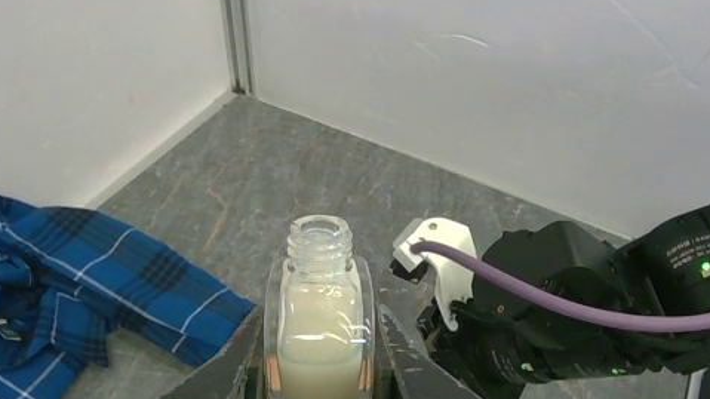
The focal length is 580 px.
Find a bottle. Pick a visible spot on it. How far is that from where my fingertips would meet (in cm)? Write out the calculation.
Where the fingertips would meet: at (323, 319), depth ≈ 14.9 cm
Bottle: at (319, 300), depth ≈ 10.8 cm
Forward = object depth − fingertip depth = 10.8 − 14.9 = -4.1 cm
Right of the fingertips ≈ 0.0 cm
Down from the fingertips ≈ -0.9 cm
Total distance = √(forward² + right² + down²) = √((-4.1)² + 0.0² + (-0.9)²) = 4.2 cm
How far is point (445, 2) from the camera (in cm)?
70.9
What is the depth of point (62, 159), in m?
0.719
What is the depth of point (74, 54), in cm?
67.6
